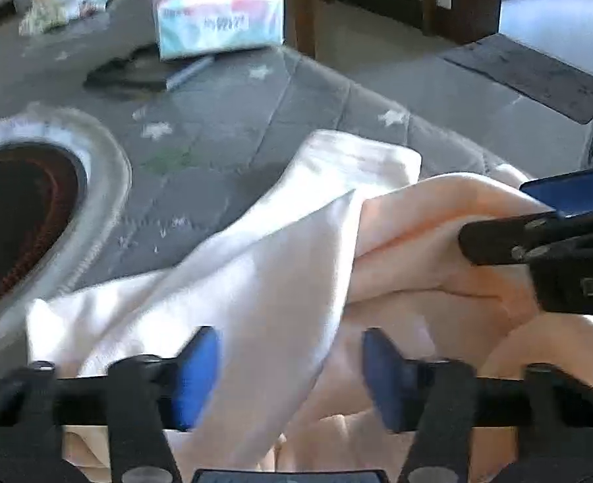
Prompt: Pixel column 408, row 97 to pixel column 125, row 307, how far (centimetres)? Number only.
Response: 162.0

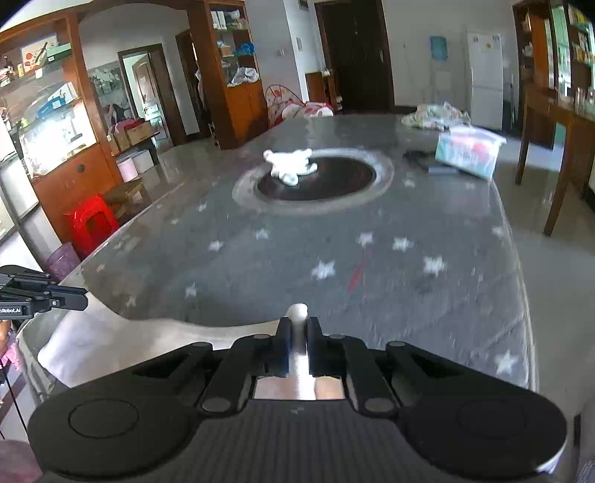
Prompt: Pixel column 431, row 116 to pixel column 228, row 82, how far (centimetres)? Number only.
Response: 315.5

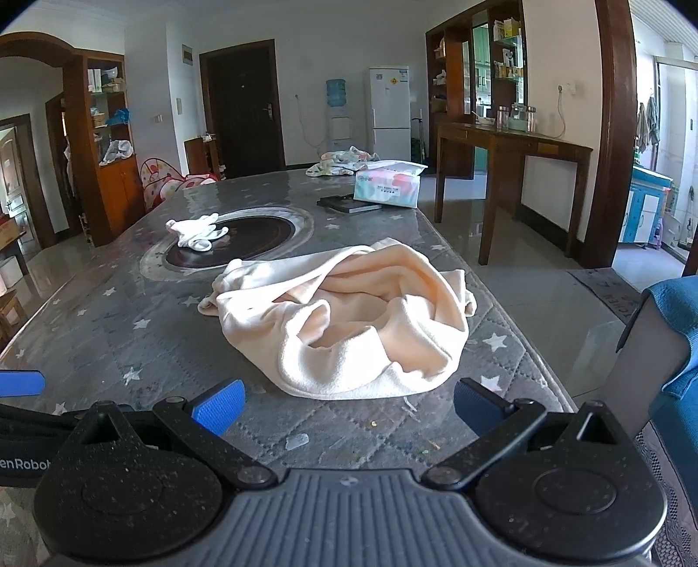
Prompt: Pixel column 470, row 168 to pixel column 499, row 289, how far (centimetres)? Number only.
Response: 256.9

